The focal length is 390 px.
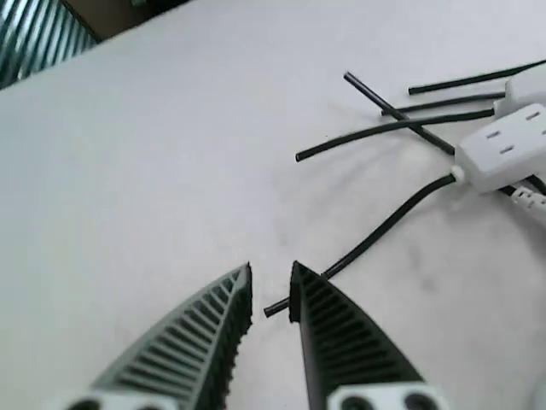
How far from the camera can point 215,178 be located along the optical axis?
0.820 ft

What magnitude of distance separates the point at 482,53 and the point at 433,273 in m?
0.14

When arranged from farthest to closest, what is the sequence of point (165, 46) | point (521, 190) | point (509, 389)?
point (165, 46) > point (521, 190) > point (509, 389)

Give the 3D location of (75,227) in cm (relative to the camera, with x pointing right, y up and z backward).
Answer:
(-13.1, -1.9, -27.0)

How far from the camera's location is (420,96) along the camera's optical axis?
229 millimetres

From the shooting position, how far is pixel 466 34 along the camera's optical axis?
0.24 metres

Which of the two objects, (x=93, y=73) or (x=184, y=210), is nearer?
(x=184, y=210)

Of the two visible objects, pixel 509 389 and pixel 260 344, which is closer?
pixel 509 389

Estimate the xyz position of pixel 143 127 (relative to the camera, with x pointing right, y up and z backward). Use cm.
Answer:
(-9.0, 5.4, -29.0)

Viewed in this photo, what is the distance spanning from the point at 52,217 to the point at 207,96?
0.14 m

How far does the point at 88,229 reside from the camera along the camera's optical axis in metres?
0.27

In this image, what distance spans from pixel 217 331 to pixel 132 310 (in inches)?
5.80

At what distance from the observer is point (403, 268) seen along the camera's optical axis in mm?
191

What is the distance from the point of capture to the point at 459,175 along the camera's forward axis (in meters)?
0.20

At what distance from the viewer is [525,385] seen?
0.519 feet

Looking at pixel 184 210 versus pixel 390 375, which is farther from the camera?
pixel 184 210

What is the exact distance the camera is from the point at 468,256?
0.19m

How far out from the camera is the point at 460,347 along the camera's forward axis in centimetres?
17.1

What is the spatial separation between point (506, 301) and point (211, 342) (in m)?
0.14

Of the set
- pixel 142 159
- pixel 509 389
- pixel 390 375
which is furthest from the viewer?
pixel 142 159

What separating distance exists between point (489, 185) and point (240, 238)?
0.436 feet

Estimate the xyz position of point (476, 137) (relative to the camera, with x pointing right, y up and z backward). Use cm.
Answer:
(11.0, 3.3, -20.3)

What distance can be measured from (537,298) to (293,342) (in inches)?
4.36
